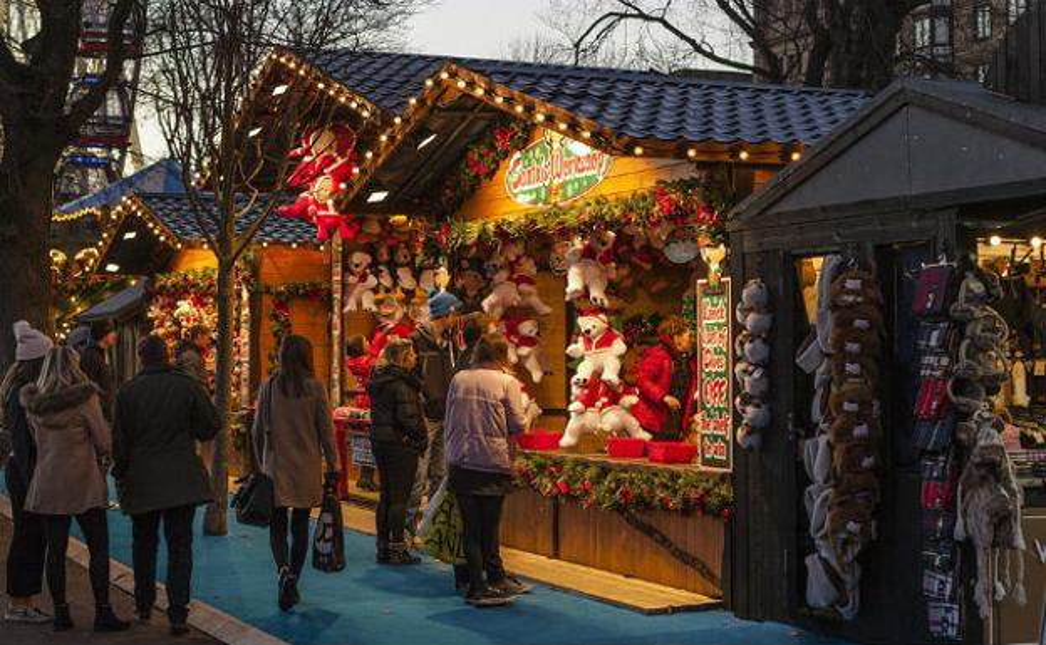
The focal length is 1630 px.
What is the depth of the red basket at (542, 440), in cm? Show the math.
Endpoints: (517, 440), (560, 440)
Real span: about 36.2 cm
Span in the image = 560 - 517 = 43 px
Distance = focal length * real span / span in the image = 1630 * 36.2 / 43 = 1372.2 cm
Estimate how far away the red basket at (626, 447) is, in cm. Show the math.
Endpoints: (606, 447), (646, 448)
Real span: about 30.1 cm
Span in the image = sqrt((646 - 606)^2 + (448 - 447)^2) = 40 px
Distance = focal length * real span / span in the image = 1630 * 30.1 / 40 = 1226.6 cm
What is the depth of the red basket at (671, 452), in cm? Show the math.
Endpoints: (646, 452), (697, 453)
Real span: about 35.8 cm
Span in the image = sqrt((697 - 646)^2 + (453 - 452)^2) = 51 px
Distance = focal length * real span / span in the image = 1630 * 35.8 / 51 = 1144.2 cm
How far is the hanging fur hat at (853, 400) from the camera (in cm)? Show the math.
Endpoints: (829, 401), (877, 401)
Real span: about 26.1 cm
Span in the image = 877 - 829 = 48 px
Distance = focal length * real span / span in the image = 1630 * 26.1 / 48 = 886.3 cm
